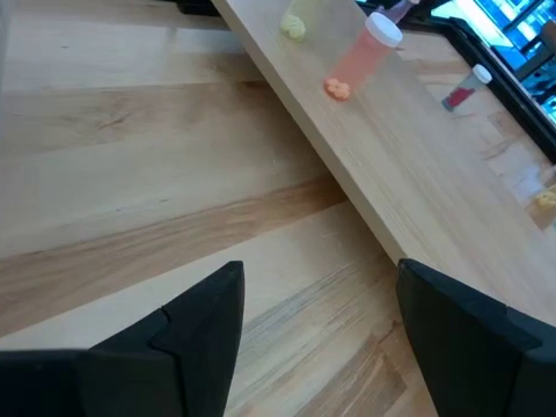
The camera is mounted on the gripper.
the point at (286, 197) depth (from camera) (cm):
27.7
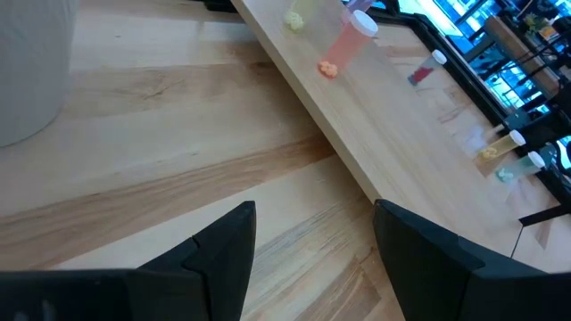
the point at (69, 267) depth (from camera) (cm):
15.4
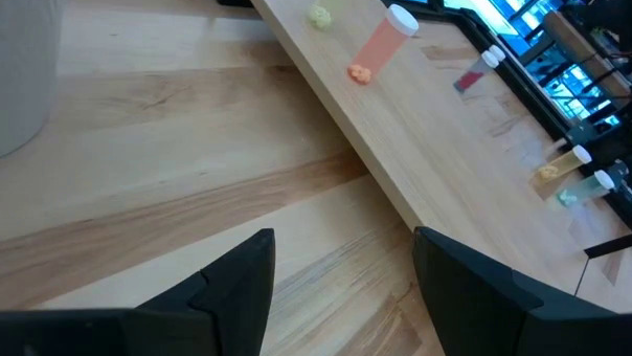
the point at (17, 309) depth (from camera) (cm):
14.5
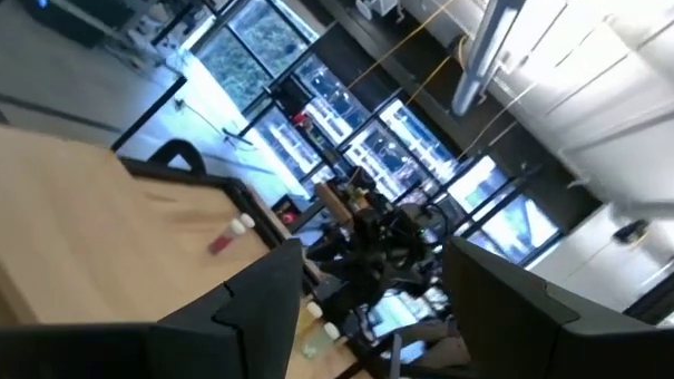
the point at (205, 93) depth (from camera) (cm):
400.0
